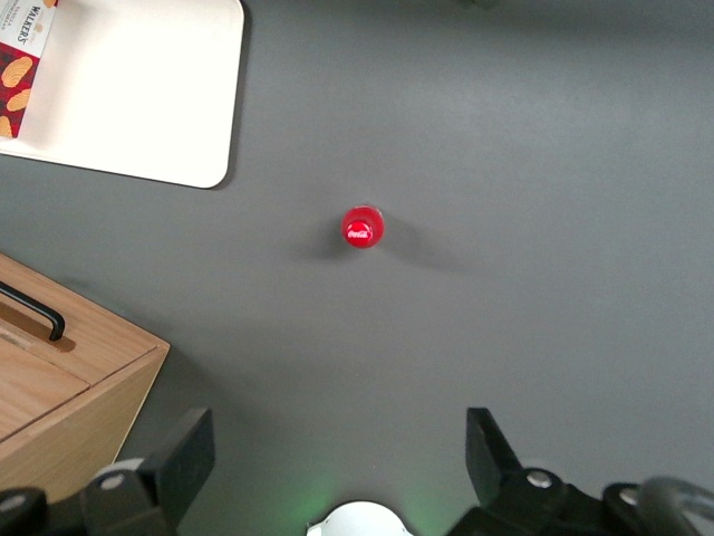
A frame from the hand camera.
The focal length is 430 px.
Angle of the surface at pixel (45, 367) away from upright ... 8°
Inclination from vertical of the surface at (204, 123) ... 89°
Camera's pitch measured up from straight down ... 10°
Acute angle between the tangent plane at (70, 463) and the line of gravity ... 6°
